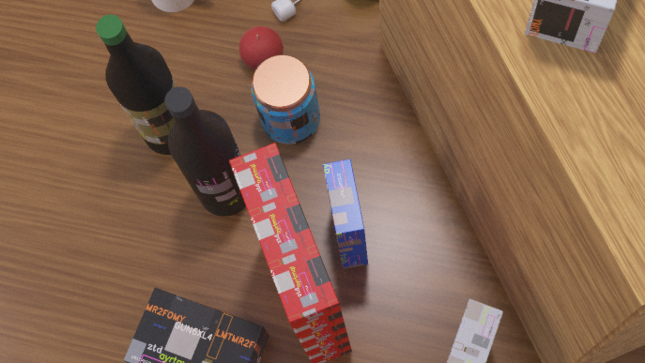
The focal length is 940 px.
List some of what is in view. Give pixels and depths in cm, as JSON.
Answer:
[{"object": "box", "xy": [346, 213], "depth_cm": 109.1}, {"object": "jar", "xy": [285, 98], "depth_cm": 119.0}]

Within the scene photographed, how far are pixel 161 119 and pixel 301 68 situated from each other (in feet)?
0.630

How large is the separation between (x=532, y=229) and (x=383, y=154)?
361 millimetres

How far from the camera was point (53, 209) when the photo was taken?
1296mm

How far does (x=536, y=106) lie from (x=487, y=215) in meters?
0.343

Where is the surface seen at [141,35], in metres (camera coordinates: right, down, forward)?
(-0.267, -0.216, 1.377)

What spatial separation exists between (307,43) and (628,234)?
27.16 inches

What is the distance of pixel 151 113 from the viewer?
46.33 inches

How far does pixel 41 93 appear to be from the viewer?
1.357 meters

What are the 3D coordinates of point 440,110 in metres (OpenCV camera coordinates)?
(0.143, -0.086, 1.143)

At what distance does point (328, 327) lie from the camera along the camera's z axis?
39.91 inches

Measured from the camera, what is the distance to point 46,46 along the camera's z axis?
1.382 meters

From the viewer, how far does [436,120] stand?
46.96 inches

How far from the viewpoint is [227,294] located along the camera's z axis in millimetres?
1238

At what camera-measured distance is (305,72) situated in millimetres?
1200
